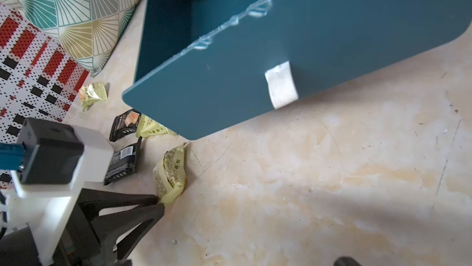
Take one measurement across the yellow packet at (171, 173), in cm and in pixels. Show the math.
Physical size ~ 4.3 cm
Opposite edges: (152, 173), (185, 173)
Size in pixels = 185 - 152 = 33 px
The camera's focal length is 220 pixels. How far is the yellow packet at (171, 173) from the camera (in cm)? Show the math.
Distance = focal length * physical size / size in pixels = 220 * 4.3 / 33 = 28.7 cm
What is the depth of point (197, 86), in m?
0.132
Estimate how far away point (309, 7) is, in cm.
9.6
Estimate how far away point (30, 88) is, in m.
0.572
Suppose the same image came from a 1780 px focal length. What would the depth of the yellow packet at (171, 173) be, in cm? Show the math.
Distance = focal length * physical size / size in pixels = 1780 * 4.3 / 33 = 231.9 cm
